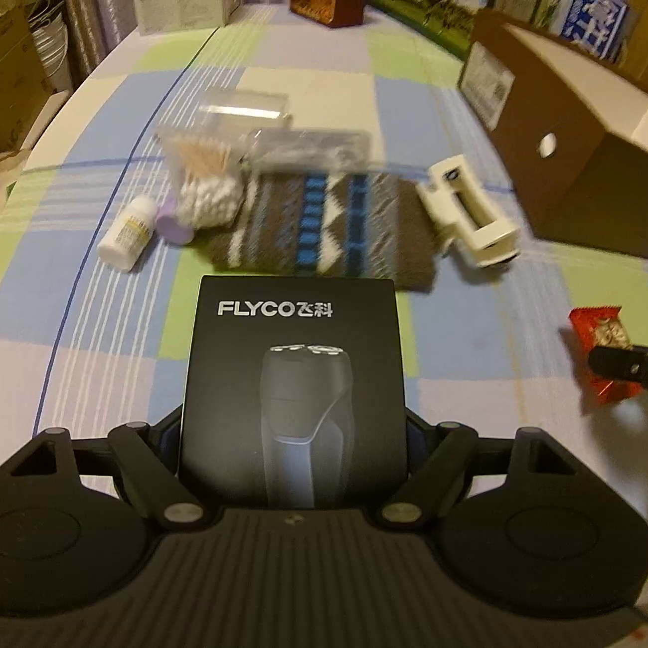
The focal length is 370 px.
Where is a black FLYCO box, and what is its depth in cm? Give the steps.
Location: (296, 410)
Opposite edges: (186, 390), (403, 395)
Size in the image = sqrt((403 - 186)^2 + (395 - 390)^2) = 217 px
Physical size ≈ 7.5 cm
Distance from the camera = focal length * physical size / size in the image = 370 * 7.5 / 217 = 12.8 cm
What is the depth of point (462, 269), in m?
0.240
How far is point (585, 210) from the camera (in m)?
0.221
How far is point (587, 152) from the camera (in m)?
0.178
